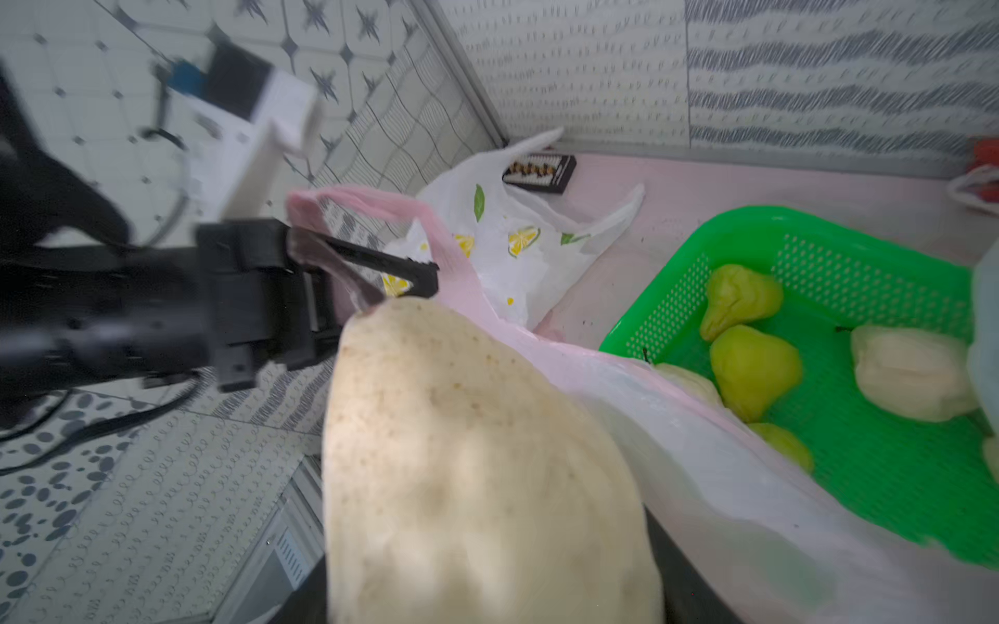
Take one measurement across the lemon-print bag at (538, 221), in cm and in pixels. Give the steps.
Actual span: about 26.5 cm
Endpoints: (470, 157), (588, 267)
Apparent span = sqrt((588 - 470)^2 + (267 - 157)^2) = 161 px
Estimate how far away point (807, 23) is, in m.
0.35
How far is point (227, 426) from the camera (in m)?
0.54
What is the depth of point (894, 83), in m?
0.36
